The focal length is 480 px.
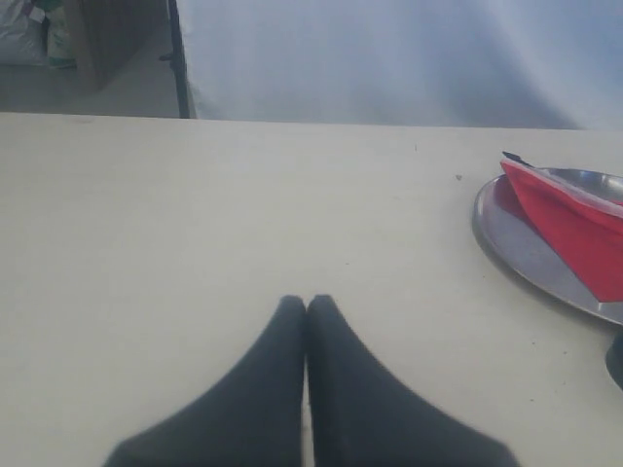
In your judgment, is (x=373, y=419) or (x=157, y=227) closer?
(x=373, y=419)

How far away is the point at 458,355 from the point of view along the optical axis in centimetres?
35.0

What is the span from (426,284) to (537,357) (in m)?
0.099

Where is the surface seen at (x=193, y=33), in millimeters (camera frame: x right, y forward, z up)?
(-208, 860, 319)

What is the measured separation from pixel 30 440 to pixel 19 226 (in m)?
0.237

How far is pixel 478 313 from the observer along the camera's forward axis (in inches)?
15.22

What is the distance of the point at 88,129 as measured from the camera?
0.639 m

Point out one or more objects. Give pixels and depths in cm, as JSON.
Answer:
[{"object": "tray", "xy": [516, 242], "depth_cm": 46.8}]

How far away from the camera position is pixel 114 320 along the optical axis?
1.177ft

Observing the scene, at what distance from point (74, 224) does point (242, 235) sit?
160 millimetres

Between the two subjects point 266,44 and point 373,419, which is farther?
point 266,44

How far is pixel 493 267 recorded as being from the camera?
43.9 centimetres

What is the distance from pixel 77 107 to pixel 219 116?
106.7 cm

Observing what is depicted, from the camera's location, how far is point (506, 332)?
0.372 meters

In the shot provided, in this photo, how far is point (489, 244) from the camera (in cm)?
46.5

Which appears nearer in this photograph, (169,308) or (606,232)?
(169,308)

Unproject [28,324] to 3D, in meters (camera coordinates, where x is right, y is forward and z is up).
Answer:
(-0.204, 0.351, -0.081)

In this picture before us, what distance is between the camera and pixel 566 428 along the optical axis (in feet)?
1.000
